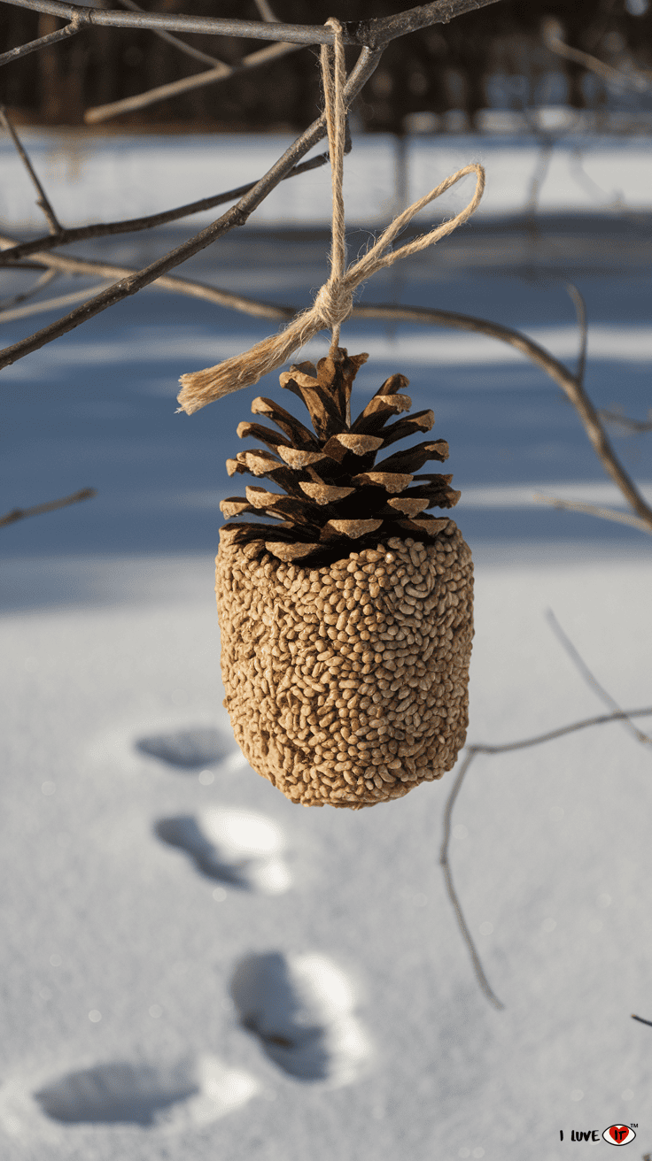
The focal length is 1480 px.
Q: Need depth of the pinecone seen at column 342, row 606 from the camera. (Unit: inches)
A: 17.2
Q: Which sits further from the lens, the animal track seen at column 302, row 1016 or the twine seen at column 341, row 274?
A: animal track
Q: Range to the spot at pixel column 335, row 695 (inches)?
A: 17.6
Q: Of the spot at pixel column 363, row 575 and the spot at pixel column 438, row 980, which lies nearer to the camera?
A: spot at pixel column 363, row 575
